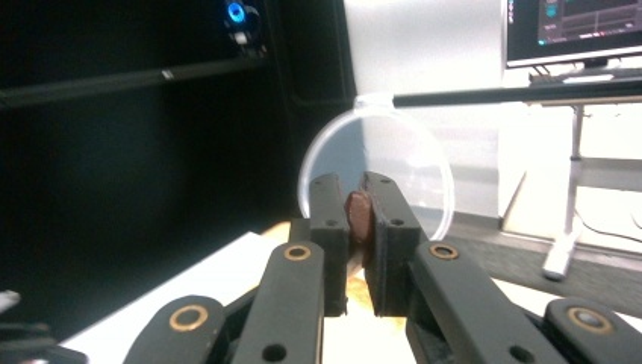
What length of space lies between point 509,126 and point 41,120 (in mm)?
1867

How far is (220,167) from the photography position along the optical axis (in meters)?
1.382

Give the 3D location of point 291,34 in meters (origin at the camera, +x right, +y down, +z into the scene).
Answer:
(-0.128, -0.676, 1.494)

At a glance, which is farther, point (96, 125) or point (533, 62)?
point (533, 62)

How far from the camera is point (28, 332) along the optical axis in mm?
338

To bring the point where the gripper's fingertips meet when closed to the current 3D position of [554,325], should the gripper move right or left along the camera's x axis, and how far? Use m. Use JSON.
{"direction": "right", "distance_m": 0.031}

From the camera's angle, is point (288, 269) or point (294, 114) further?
point (294, 114)

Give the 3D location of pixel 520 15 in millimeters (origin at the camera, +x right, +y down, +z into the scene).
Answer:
(843, -700, 1370)

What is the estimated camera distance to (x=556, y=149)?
160.3 cm

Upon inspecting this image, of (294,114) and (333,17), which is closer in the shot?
(333,17)

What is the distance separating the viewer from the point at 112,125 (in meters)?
1.054

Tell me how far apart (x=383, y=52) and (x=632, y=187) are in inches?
50.69

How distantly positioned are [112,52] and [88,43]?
65mm

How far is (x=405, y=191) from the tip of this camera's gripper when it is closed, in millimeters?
182

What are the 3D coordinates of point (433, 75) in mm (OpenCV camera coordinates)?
(553, -521, 1587)

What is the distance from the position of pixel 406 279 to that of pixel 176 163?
1.285 m

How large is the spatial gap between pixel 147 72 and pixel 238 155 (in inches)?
18.79

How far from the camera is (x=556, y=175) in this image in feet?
5.542

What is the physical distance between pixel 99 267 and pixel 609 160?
6.926 ft

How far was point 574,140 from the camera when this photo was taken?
4.903ft

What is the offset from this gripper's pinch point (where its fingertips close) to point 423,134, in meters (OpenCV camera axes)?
(0.076, -0.048, 0.157)

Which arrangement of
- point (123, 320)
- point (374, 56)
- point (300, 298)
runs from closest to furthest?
point (300, 298)
point (123, 320)
point (374, 56)

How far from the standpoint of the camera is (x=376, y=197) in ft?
0.302

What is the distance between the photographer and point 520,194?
6.274ft

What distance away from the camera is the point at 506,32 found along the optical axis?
141.6 cm

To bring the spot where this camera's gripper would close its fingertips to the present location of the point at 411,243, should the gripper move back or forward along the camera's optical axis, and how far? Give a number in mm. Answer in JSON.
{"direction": "back", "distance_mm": 34}

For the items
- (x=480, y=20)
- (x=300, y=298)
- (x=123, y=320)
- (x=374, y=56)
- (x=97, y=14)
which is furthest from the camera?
(x=374, y=56)
